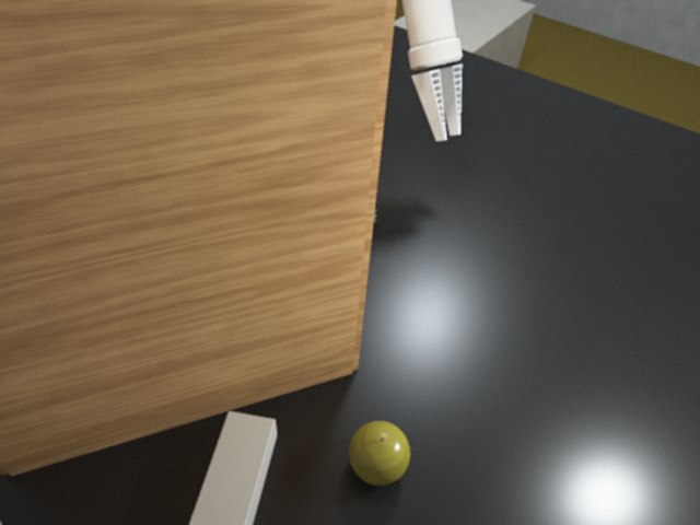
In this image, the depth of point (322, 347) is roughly 55.6cm.
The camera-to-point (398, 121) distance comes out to 98.3cm.
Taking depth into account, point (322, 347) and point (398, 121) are 56.5cm apart.
